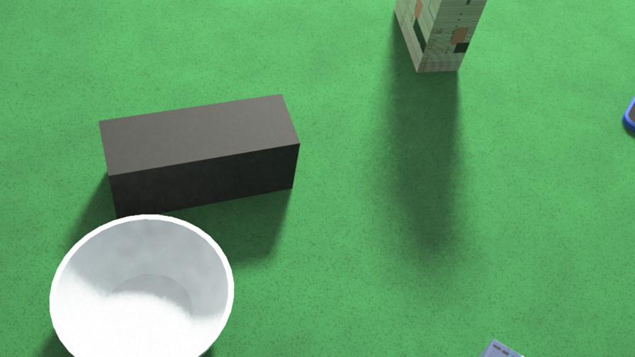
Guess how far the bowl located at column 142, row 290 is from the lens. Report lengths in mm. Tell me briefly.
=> Looks like 426 mm.
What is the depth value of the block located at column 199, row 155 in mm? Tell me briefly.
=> It's roughly 432 mm from the lens.
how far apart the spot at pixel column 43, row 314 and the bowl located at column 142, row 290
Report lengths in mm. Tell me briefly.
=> Estimated: 58 mm.
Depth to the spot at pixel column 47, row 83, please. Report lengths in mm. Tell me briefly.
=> It's 516 mm away.
